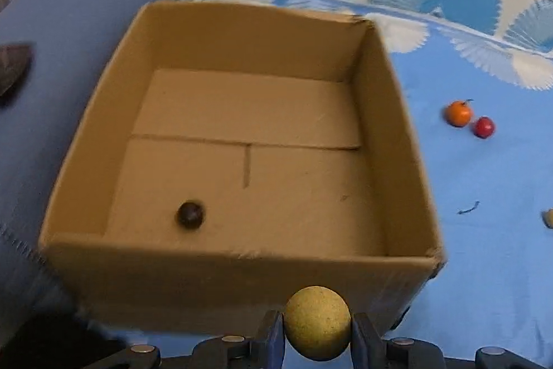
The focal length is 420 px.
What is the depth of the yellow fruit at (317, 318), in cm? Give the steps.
Actual size ≈ 2.5 cm
Endpoints: (317, 286), (317, 360)
Apparent size = 360 - 286 = 74 px
Distance from the camera = focal length · actual size / apparent size = 420 · 2.5 / 74 = 14.2 cm
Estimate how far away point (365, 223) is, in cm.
40.8
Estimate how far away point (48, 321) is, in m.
0.29
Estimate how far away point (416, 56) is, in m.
0.65
